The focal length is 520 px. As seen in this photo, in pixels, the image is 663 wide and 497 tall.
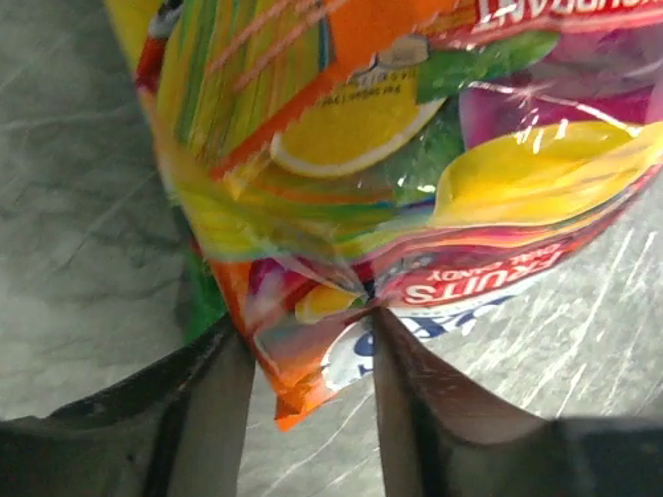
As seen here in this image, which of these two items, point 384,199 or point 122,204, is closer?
point 384,199

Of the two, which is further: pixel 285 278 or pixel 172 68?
pixel 285 278

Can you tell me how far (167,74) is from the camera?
3.46 inches

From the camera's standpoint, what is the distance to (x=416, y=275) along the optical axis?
126 mm

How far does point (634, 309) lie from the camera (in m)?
0.42

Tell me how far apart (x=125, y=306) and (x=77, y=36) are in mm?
80

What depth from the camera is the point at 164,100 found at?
89 mm

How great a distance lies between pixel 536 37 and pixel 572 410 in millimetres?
409

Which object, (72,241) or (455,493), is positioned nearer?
(455,493)

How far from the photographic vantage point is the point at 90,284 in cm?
15.6

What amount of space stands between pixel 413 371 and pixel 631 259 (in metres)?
0.36

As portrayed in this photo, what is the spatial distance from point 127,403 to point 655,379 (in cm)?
59.2

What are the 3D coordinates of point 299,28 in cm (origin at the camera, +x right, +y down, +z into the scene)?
(-0.5, -3.4, 8.1)

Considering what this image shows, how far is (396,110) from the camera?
9.2 centimetres

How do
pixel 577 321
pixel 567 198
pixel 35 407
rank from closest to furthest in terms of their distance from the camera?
1. pixel 567 198
2. pixel 35 407
3. pixel 577 321

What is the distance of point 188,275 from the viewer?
17.4 cm

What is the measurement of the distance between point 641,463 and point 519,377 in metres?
0.34

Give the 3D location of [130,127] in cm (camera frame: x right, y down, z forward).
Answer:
(-5.7, -3.4, 14.7)

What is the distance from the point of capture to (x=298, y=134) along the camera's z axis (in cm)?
9.0

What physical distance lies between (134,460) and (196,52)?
6.3 cm

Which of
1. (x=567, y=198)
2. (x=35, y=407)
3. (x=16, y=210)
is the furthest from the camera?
(x=35, y=407)

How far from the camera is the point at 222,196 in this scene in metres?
0.10

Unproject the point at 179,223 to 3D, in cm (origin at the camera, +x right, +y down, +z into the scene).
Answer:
(-4.8, -0.8, 16.5)
